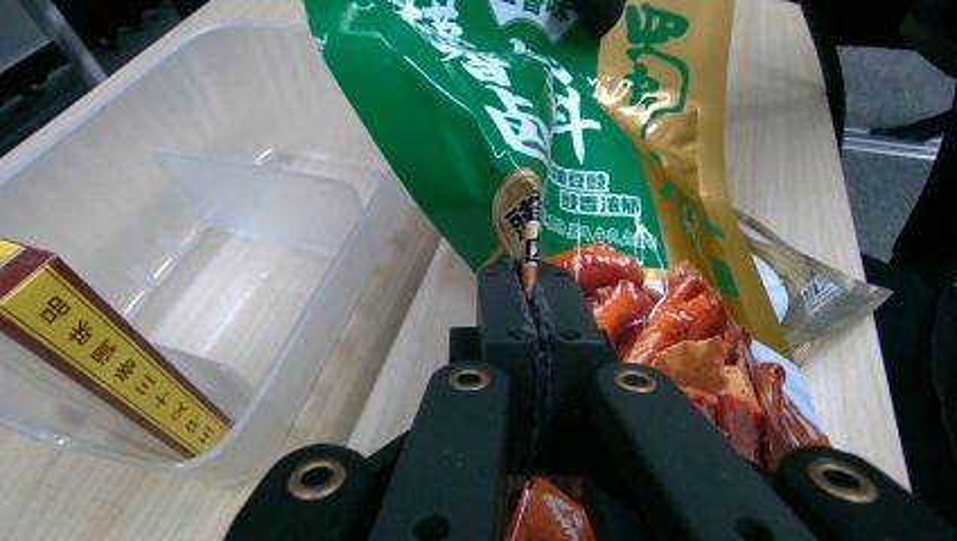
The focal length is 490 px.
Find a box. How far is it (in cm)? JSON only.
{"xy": [213, 197], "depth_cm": 28.6}
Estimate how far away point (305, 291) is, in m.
0.28
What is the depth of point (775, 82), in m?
0.38
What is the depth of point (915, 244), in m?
0.37
